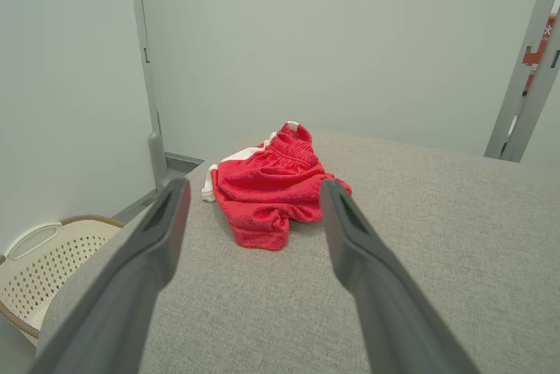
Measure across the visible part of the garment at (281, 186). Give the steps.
Real span ≈ 12.1 cm
Endpoints: (227, 217), (321, 164)
Span in pixels = √((321 − 227)² + (217 − 164)²) = 108 px
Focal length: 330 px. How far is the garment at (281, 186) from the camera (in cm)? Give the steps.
Distance from the camera = focal length × real span ÷ span in pixels = 330 × 12.1 ÷ 108 = 37.0 cm
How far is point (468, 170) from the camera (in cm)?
44.3
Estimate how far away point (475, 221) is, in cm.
34.2
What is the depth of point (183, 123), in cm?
113.4
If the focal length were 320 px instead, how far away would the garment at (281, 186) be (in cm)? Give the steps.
Distance from the camera = focal length × real span ÷ span in pixels = 320 × 12.1 ÷ 108 = 35.9 cm
